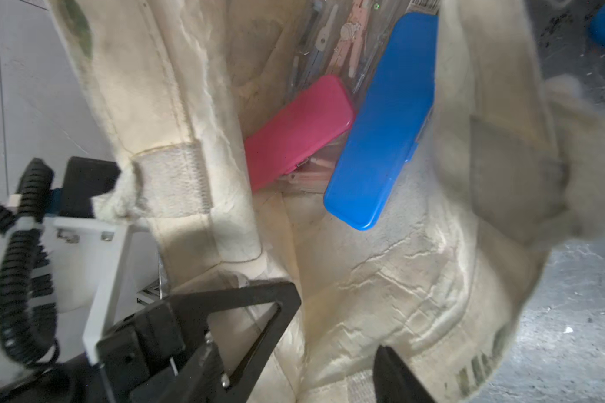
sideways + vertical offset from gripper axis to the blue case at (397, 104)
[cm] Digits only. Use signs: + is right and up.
[6.9, 4.5]
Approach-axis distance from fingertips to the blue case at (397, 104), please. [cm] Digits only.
16.1
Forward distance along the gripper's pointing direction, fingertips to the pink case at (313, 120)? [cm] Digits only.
20.4
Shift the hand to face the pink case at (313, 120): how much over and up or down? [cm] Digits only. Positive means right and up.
[0.7, 2.3]
